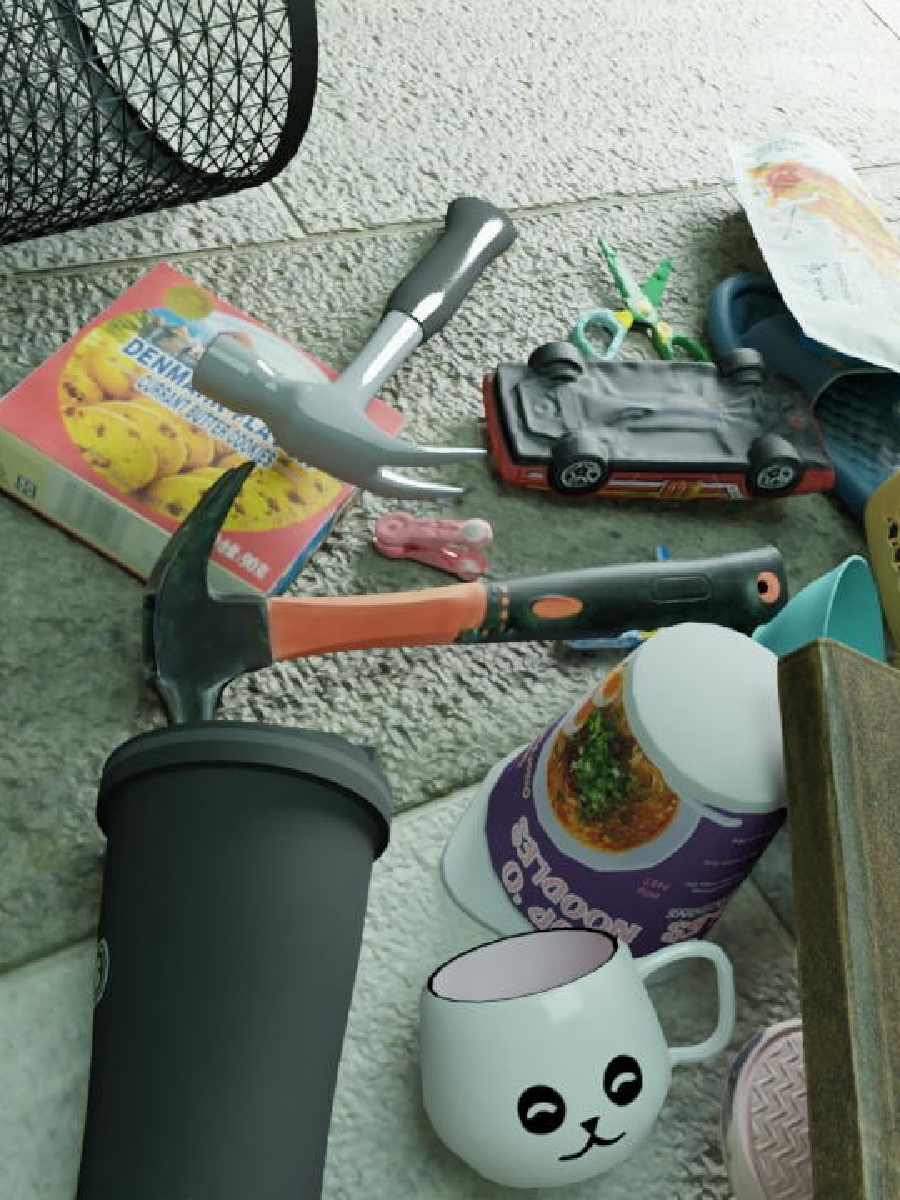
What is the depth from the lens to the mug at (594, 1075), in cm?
55.6
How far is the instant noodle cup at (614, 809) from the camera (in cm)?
62.0
